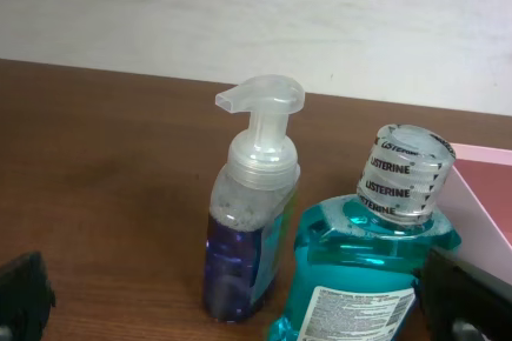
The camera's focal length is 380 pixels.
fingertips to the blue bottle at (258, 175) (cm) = 12
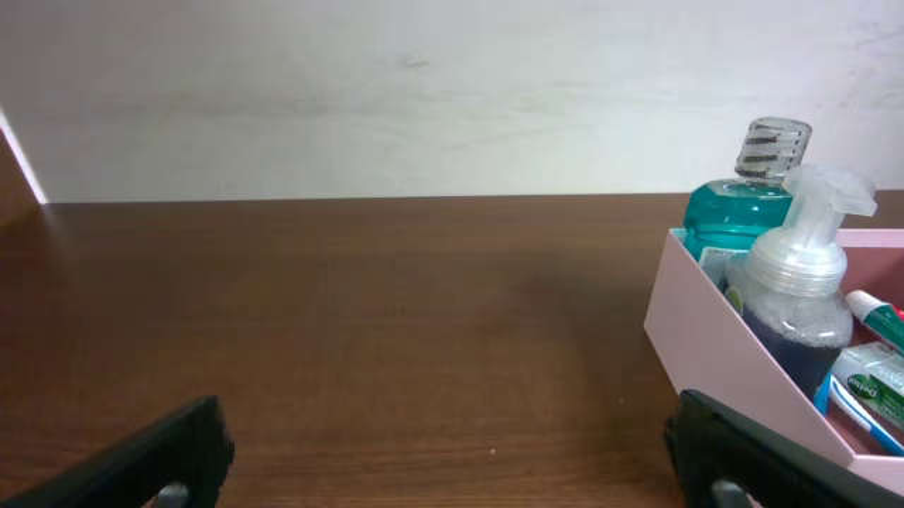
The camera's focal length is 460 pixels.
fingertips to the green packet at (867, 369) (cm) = 34
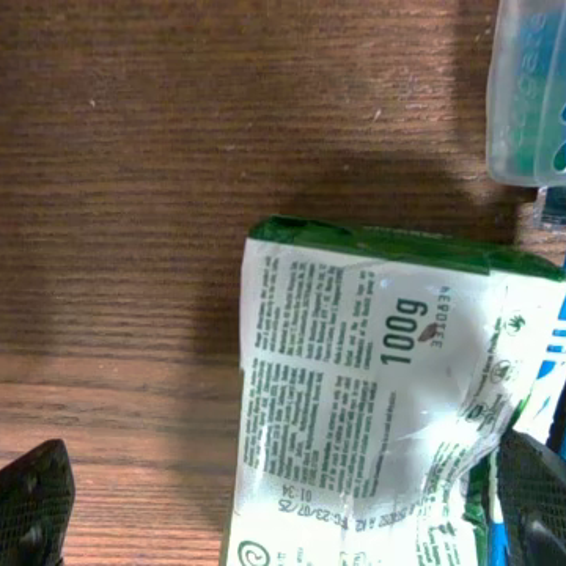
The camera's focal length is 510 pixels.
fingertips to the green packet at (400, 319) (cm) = 4
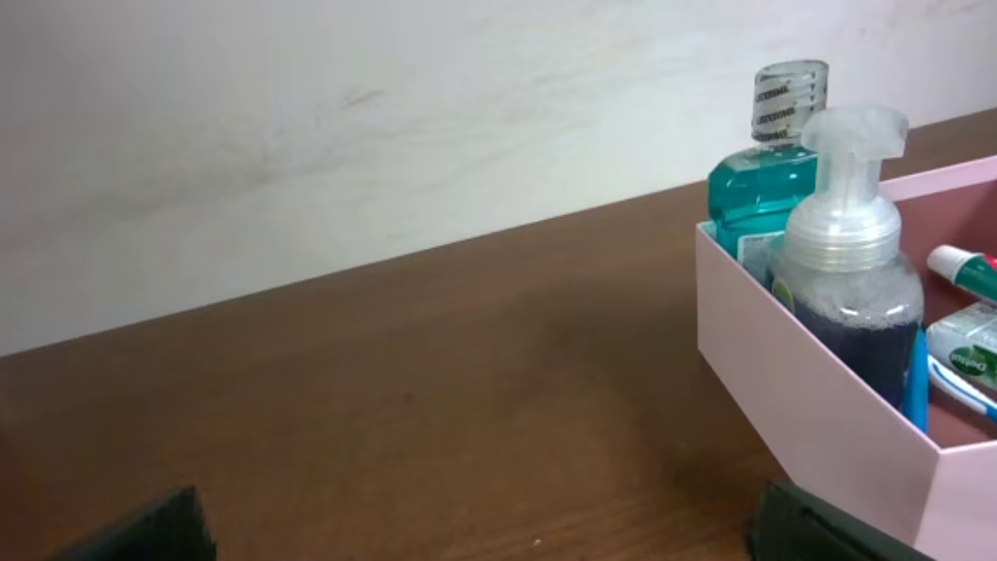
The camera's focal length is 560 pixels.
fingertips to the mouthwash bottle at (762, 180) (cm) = 26
